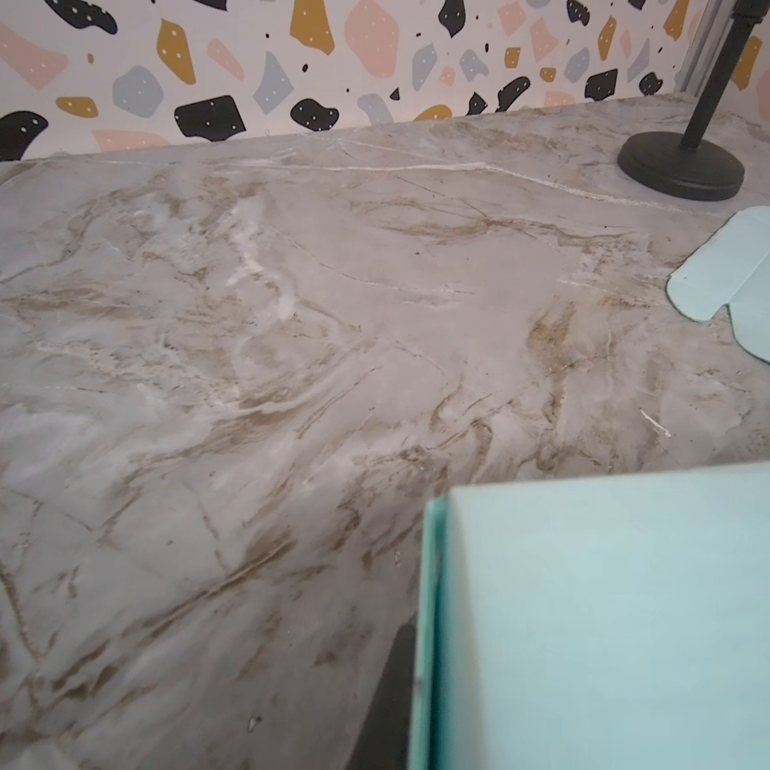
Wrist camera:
what's the side-to-side gap from the fingers to the paper box at pixel (728, 613)
Measure in centimeters.
4.1 centimetres to the right
wrist cam: the paper box at pixel (728, 613) above or below the jaws' center line, how far
Measure in centimeters.
3.7 centimetres up
How far does the camera sit from the paper box at pixel (728, 613)? Measure in centimeters.
6.0 centimetres
